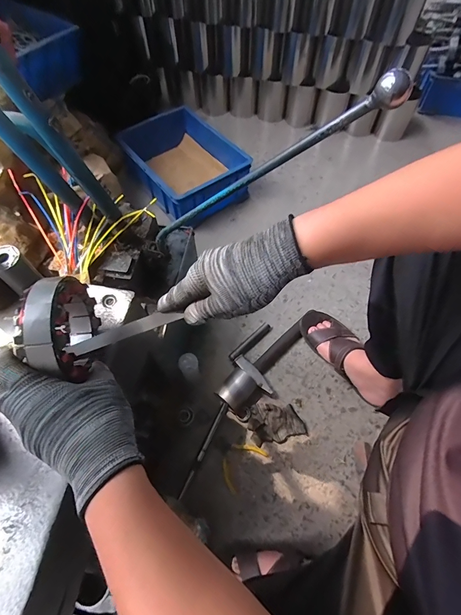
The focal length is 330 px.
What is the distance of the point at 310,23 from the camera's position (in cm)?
106.3

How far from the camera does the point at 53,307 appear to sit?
1.009 feet

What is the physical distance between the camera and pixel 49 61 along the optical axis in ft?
2.811

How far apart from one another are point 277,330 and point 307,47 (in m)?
0.988

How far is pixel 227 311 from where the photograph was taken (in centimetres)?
32.1

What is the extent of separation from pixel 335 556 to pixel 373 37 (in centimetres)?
137.3

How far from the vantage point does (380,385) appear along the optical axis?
72.0 cm

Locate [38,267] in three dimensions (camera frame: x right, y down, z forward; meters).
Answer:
(-0.357, -0.074, 0.607)

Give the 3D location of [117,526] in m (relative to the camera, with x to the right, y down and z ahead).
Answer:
(-0.086, 0.168, 0.250)

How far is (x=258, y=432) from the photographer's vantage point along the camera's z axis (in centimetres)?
76.1

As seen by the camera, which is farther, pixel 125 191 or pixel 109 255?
pixel 125 191

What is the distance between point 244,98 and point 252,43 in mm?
188

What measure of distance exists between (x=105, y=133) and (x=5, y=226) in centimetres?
78.7

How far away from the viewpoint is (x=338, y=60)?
1.145 m

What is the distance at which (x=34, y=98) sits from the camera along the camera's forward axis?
0.378m

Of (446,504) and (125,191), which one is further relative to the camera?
(125,191)

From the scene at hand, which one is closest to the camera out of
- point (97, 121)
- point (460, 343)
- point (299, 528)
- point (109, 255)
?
point (460, 343)

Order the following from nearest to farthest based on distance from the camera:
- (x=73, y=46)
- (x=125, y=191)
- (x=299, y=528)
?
(x=299, y=528) < (x=73, y=46) < (x=125, y=191)

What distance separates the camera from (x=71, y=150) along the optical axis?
0.438m

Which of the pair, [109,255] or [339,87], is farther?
[339,87]

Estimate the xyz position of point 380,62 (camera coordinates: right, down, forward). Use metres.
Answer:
(0.505, -0.828, 1.102)

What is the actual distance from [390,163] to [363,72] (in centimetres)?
33.1

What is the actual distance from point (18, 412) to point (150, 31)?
4.731ft
